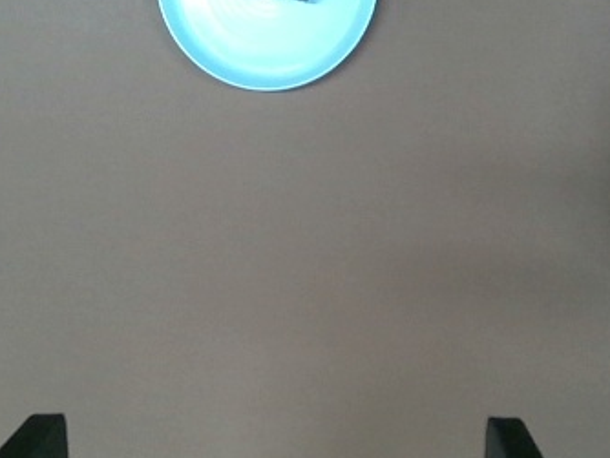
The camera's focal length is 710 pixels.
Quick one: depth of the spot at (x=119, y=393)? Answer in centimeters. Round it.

69 cm

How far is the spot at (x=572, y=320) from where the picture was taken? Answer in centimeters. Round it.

64 cm

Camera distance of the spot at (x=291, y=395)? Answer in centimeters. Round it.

68 cm

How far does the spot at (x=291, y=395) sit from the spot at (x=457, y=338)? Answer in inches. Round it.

6 in

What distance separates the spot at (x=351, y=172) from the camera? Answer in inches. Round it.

25 in

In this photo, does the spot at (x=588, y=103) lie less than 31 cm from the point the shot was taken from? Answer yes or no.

No

